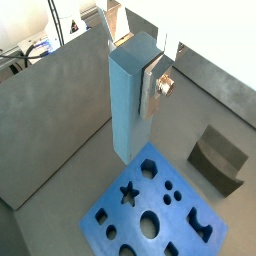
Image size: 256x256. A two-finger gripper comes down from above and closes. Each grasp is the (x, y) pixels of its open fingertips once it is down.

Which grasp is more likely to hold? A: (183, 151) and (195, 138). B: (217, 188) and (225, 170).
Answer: B

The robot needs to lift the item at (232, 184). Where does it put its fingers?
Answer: [[198, 173], [213, 160]]

